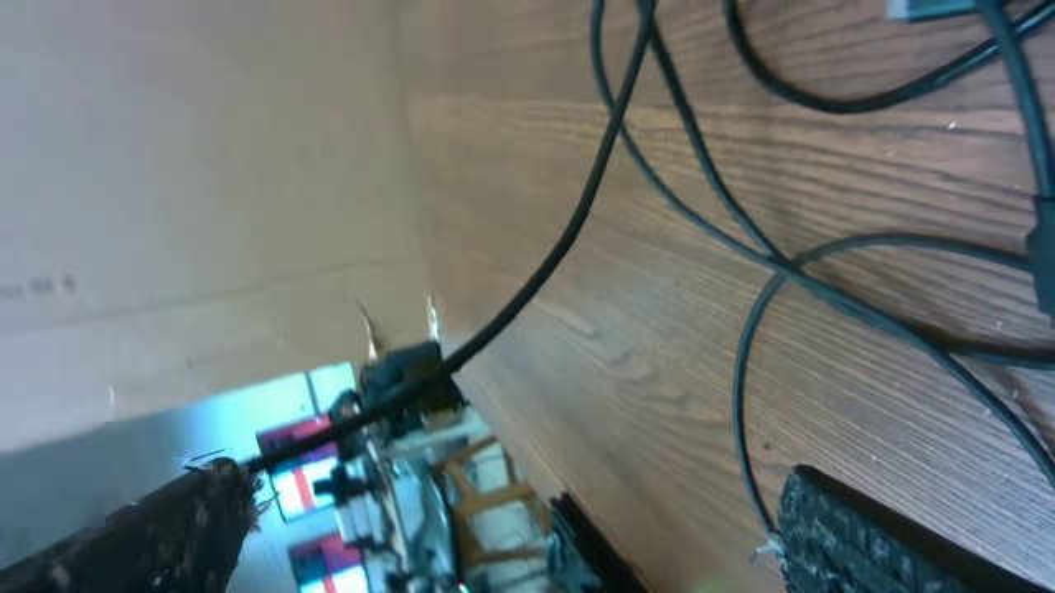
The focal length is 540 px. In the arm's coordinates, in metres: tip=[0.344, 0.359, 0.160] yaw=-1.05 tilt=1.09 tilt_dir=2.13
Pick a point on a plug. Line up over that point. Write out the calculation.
Plug: at (1042, 236)
Where the gripper would land: (1005, 297)
Offset right in the image ≈ 0.004 m
Offset up in the image ≈ 0.022 m
Image right, in the arm's axes = (cos(yaw), sin(yaw)) = (cos(-1.05), sin(-1.05)) = (0.498, -0.867)
Image up, in the arm's axes = (-sin(yaw), cos(yaw)) = (0.867, 0.498)
Move = offset right × image right + offset up × image up = 0.004 × (0.498, -0.867) + 0.022 × (0.867, 0.498) = (0.021, 0.007) m
Target = tip + move = (0.344, 0.359) + (0.021, 0.007) = (0.365, 0.366) m
Length of the move = √(0.021² + 0.007²) = 0.022 m
Lined up before the move (within 0.02 m)? 0.022 ≥ 0.02, so no
